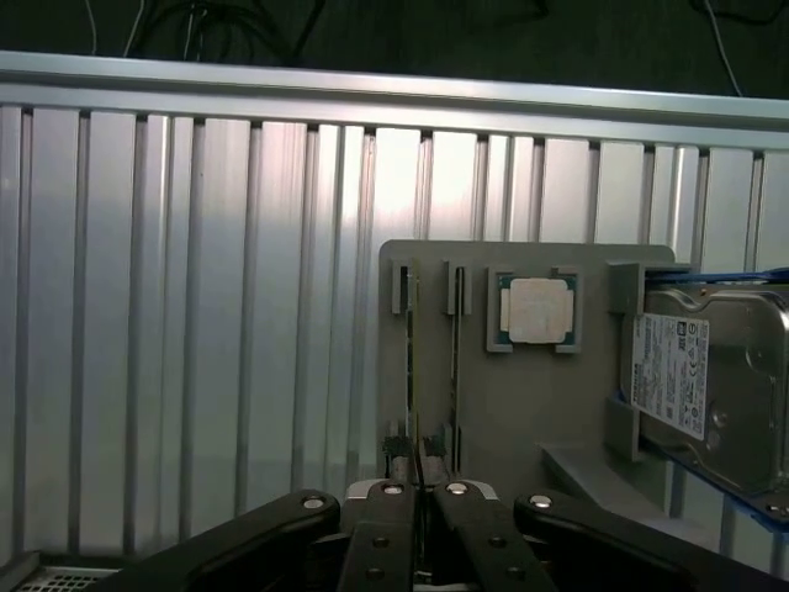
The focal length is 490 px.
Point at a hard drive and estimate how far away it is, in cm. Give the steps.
Location: (719, 418)
Edge pixels: (710, 285), (710, 480)
Size in the image = 480 - 285 = 195 px
Actual size: about 9.8 cm
Depth = focal length * actual size / size in the image = 490 * 9.8 / 195 = 24.6 cm
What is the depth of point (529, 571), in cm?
7.5
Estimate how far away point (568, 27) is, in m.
1.160
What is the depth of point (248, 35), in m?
1.177
